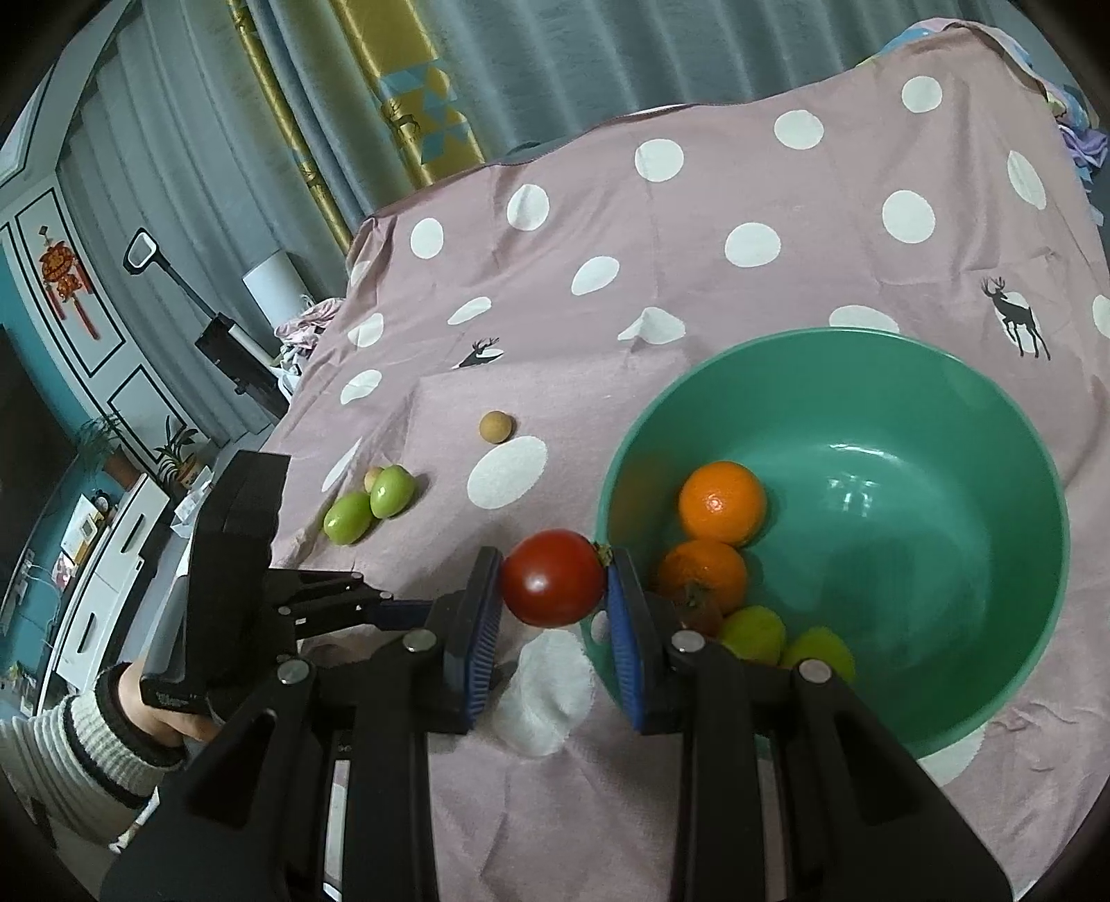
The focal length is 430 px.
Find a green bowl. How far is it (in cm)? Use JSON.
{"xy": [915, 531], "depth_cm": 16.2}
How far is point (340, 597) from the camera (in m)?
0.204
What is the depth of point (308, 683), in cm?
6.1
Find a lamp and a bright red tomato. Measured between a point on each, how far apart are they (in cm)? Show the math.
Lamp: at (221, 343), depth ≈ 108.5 cm
Bright red tomato: at (553, 577), depth ≈ 10.4 cm
Difference across the image ≈ 121.8 cm
Depth difference = 108.5 − 10.4 = 98.1 cm
Distance = √(difference across the image² + depth difference²) = √(121.8² + 98.1²) = 156.4 cm
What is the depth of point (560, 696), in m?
0.156
